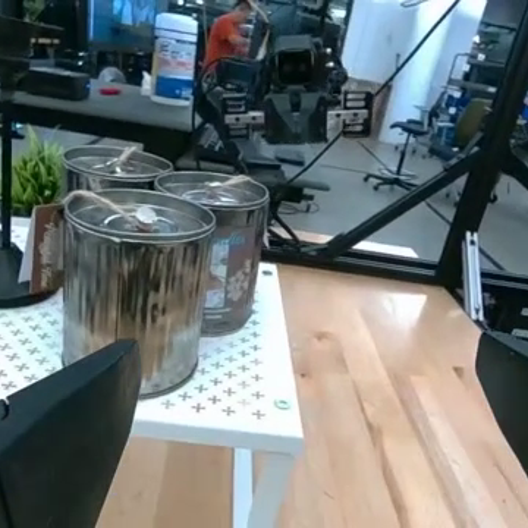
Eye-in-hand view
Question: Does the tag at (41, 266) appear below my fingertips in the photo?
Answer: no

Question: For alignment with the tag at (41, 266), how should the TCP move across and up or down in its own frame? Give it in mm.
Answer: left 130 and down 30

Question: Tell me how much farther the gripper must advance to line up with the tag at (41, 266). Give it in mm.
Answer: 144

